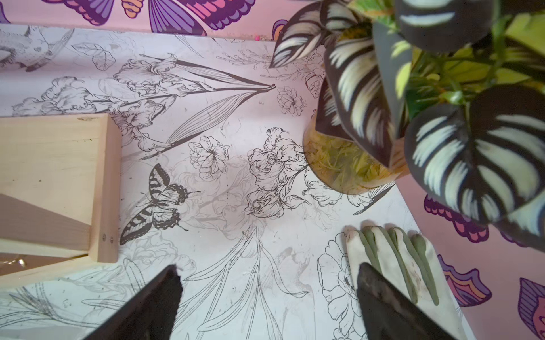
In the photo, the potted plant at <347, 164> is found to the right of the gripper.
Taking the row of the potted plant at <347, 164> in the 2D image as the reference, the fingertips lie below it.
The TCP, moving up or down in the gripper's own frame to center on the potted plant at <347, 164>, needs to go 2.7 cm down.
